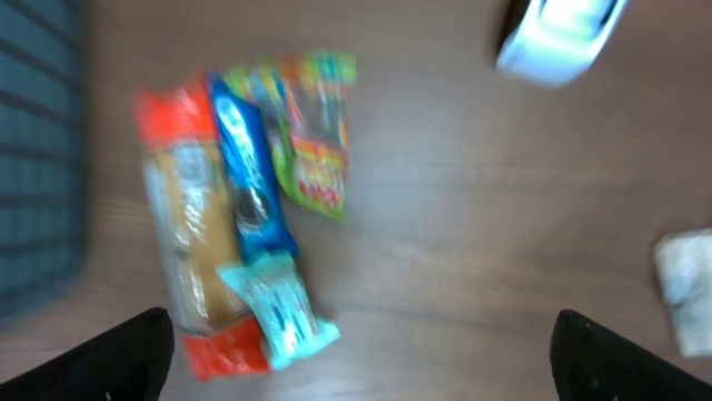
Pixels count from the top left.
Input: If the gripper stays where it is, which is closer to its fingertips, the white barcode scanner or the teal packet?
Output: the teal packet
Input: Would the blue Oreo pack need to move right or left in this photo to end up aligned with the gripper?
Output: right
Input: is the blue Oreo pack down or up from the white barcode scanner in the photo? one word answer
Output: down
